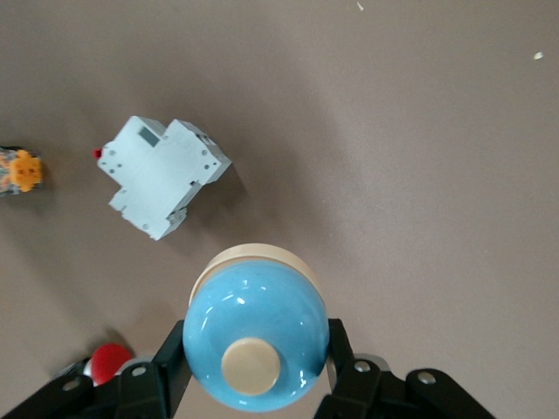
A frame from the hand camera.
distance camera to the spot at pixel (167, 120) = 10.1 in
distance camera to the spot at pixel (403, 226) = 10.2 in
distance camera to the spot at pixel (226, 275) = 5.4 in
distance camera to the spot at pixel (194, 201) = 10.5 in
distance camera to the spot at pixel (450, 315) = 10.6 in
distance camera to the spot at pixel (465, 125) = 9.6 in
